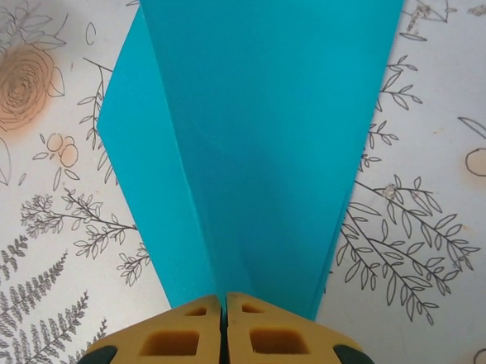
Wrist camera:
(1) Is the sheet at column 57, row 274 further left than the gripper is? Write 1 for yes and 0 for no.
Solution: 1
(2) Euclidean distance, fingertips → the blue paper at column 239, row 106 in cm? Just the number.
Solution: 6.6
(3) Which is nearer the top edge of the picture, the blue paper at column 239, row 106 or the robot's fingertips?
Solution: the blue paper at column 239, row 106
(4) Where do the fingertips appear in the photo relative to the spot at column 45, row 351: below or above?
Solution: above
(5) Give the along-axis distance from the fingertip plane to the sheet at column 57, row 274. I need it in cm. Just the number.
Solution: 3.0
